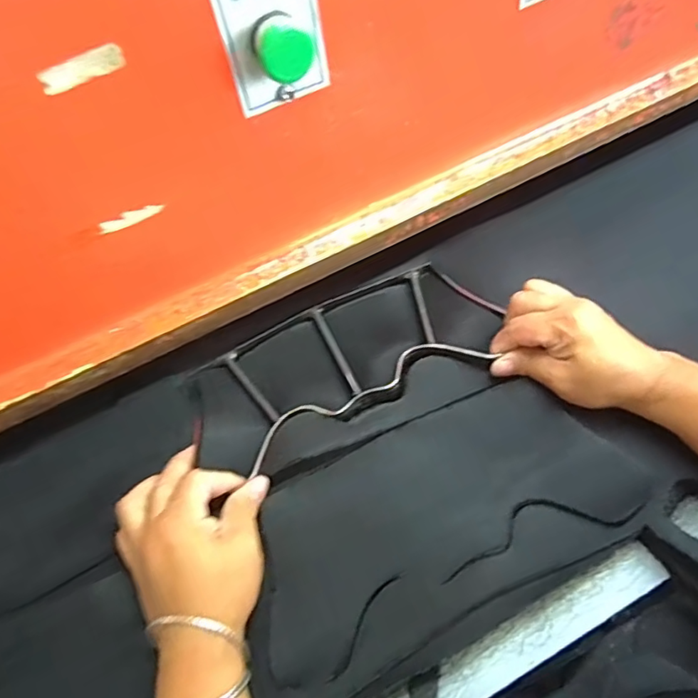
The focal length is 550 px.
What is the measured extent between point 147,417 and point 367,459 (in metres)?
0.186

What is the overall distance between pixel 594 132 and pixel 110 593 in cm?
55.1

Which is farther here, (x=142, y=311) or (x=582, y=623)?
(x=142, y=311)

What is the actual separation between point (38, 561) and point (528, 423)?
0.372 metres

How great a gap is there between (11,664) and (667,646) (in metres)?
0.446

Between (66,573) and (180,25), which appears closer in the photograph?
(180,25)

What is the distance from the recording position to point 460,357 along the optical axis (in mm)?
443

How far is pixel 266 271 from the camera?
44.8 centimetres

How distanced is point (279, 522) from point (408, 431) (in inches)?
4.56

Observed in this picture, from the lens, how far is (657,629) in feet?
1.276

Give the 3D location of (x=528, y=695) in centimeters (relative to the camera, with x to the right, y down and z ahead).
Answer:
(12.7, 24.4, 38.2)

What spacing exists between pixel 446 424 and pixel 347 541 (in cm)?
11.4

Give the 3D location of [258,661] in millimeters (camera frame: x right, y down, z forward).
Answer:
(-57, 200, 354)

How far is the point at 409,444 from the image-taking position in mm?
419

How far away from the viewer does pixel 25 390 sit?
1.373 feet

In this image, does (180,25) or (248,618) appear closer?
(180,25)

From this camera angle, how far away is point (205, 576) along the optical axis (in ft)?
1.111

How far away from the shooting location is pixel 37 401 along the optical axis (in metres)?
0.420

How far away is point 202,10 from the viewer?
0.298 metres

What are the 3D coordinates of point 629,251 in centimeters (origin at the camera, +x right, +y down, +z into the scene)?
(39.5, -13.7, 77.0)

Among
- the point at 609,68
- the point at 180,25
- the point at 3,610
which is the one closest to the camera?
the point at 180,25

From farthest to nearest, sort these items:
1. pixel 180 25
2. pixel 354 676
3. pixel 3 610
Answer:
pixel 3 610
pixel 354 676
pixel 180 25

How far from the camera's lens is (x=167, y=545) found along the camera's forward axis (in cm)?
34.1
